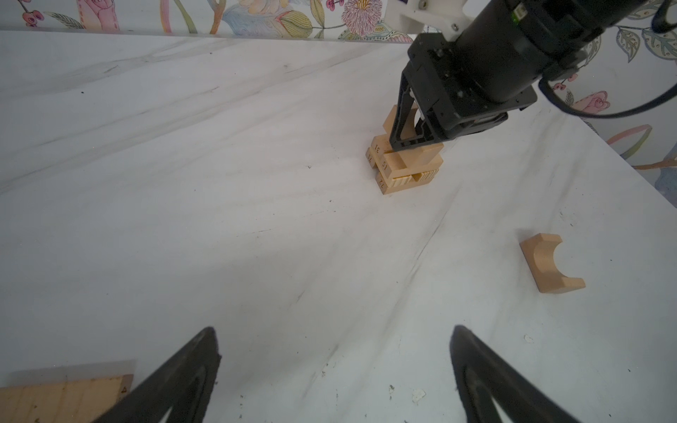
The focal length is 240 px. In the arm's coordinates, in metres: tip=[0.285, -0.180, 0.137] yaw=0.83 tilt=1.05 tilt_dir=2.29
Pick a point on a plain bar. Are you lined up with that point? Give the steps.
Plain bar: at (62, 399)
Going straight down, the gripper lands at: (304, 357)
Error right in the image: about -0.154 m
Error up in the image: about -0.021 m
Image right, in the arm's axes = (cos(yaw), sin(yaw)) = (cos(0.83), sin(0.83)) = (0.675, 0.738)
Image up, in the arm's axes = (-sin(yaw), cos(yaw)) = (-0.738, 0.675)
Move = error right * image right + error up * image up = -0.154 * (0.675, 0.738) + (-0.021) * (-0.738, 0.675) = (-0.088, -0.128) m
New position = tip + move = (0.285, -0.180) + (-0.088, -0.128) = (0.197, -0.308) m
Length of the move = sqrt((-0.088)^2 + (-0.128)^2) = 0.155 m
Lined up (within 0.02 m)? 0.155 >= 0.02, so no
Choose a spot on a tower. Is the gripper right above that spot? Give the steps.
Tower: at (406, 166)
Going straight down, the gripper lands at: (304, 357)
Error right in the image: about 0.103 m
Error up in the image: about 0.174 m
Image right, in the arm's axes = (cos(yaw), sin(yaw)) = (cos(0.83), sin(0.83)) = (0.675, 0.738)
Image up, in the arm's axes = (-sin(yaw), cos(yaw)) = (-0.738, 0.675)
Move = error right * image right + error up * image up = 0.103 * (0.675, 0.738) + 0.174 * (-0.738, 0.675) = (-0.059, 0.193) m
New position = tip + move = (0.285, -0.180) + (-0.059, 0.193) = (0.226, 0.013) m
Length of the move = sqrt((-0.059)^2 + 0.193^2) = 0.202 m
Lined up (within 0.02 m)? 0.202 >= 0.02, so no
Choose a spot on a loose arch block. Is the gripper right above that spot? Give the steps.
Loose arch block: at (550, 261)
Going straight down, the gripper lands at: (304, 357)
Error right in the image: about 0.291 m
Error up in the image: about 0.091 m
Image right, in the arm's axes = (cos(yaw), sin(yaw)) = (cos(0.83), sin(0.83)) = (0.675, 0.738)
Image up, in the arm's axes = (-sin(yaw), cos(yaw)) = (-0.738, 0.675)
Move = error right * image right + error up * image up = 0.291 * (0.675, 0.738) + 0.091 * (-0.738, 0.675) = (0.129, 0.276) m
New position = tip + move = (0.285, -0.180) + (0.129, 0.276) = (0.414, 0.096) m
Length of the move = sqrt(0.129^2 + 0.276^2) = 0.305 m
Lined up (within 0.02 m)? 0.305 >= 0.02, so no
